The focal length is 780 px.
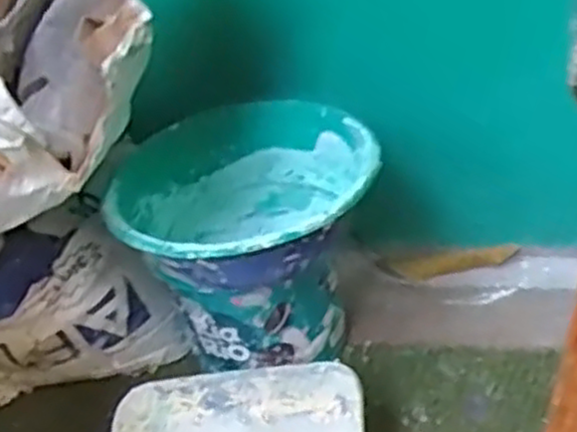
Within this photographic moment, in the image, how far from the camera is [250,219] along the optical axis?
65.9 centimetres

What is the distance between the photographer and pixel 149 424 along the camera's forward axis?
66.5 centimetres

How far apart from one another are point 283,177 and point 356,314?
17.6 centimetres

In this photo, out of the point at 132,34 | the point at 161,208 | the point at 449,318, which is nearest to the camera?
the point at 132,34

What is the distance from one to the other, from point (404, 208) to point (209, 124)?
0.257m

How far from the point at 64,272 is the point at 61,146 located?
163 mm

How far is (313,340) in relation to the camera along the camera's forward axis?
0.696 meters

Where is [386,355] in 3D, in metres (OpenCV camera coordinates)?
(0.093, 0.133, 0.729)

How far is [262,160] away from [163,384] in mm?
209

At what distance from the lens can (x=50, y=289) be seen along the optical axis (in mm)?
655

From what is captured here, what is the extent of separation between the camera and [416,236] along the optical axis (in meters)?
0.865

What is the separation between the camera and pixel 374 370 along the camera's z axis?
71.7 cm

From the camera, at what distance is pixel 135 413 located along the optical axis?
0.654 m

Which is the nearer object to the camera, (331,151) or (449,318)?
(331,151)

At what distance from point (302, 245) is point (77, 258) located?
21.3 cm

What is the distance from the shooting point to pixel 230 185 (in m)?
0.696

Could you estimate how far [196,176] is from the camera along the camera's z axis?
690 millimetres

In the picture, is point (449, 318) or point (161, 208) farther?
point (449, 318)

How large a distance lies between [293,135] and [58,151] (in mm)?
249

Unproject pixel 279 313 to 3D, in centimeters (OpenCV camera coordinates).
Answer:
(-0.7, 8.2, 65.7)

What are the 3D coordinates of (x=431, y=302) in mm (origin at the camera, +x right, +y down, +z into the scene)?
(146, 88, 785)

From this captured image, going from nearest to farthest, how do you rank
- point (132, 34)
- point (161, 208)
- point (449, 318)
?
point (132, 34), point (161, 208), point (449, 318)
